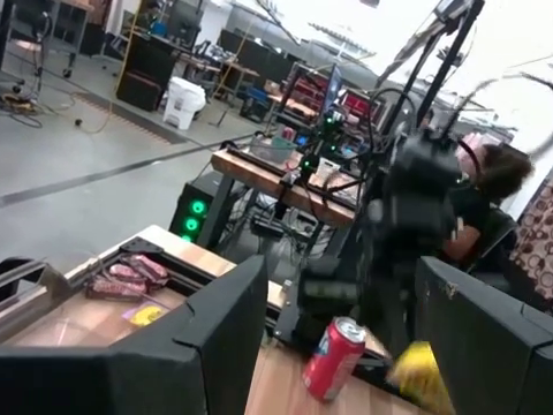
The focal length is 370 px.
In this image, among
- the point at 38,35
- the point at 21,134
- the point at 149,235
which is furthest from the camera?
the point at 38,35

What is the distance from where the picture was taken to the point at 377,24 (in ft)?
15.77

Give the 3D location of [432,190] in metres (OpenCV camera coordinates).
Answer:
(0.145, -0.016, 0.335)

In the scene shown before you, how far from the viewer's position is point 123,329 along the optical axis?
56.7cm

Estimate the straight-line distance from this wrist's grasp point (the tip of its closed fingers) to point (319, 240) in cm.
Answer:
276.6

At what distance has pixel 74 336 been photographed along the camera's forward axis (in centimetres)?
52.5

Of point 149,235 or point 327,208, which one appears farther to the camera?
point 327,208

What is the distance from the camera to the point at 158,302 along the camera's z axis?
64.7 centimetres

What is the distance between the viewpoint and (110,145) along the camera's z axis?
3853 mm

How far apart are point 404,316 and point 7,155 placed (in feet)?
10.94

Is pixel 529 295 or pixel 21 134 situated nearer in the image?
pixel 529 295

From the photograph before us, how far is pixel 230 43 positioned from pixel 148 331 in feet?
18.97

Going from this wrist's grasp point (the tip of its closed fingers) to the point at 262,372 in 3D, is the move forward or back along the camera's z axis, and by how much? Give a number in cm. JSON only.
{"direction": "forward", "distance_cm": 48.0}

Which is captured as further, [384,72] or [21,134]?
[384,72]

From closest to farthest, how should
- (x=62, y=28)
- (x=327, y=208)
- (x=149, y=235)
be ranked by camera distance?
(x=149, y=235), (x=327, y=208), (x=62, y=28)

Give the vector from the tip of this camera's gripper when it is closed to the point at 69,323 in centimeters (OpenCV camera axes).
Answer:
(-30.5, 14.0, 43.2)

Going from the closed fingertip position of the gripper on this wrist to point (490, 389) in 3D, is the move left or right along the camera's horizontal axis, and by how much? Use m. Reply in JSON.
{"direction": "right", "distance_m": 0.020}

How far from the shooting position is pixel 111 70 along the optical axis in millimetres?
6199

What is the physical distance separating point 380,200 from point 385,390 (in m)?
0.43

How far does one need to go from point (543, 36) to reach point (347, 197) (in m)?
3.56

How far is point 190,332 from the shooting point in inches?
2.52

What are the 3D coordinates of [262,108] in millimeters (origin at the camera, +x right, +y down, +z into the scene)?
(-199, -1449, 5555)

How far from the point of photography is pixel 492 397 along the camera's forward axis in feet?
0.22

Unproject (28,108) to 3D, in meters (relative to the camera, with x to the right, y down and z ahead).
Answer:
(-2.337, -0.931, 3.749)

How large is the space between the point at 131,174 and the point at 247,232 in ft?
4.11

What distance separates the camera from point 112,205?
2798mm

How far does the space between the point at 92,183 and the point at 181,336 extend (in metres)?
3.25
